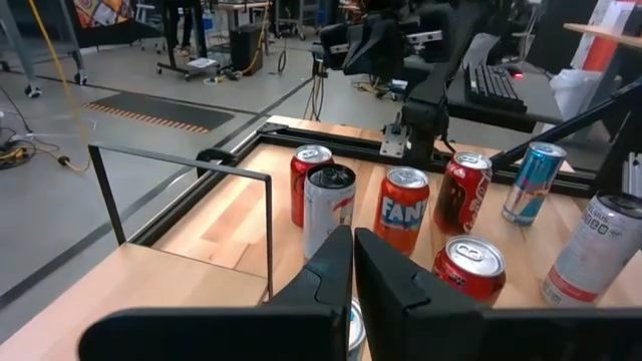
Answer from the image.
you're the gripper. is the red Coke can at (468, 266) less than 10 cm from your fingertips? True or false?
false
Distance, please: fingertips to the red cola can at (468, 170). Measure in cm.
about 41.1 cm
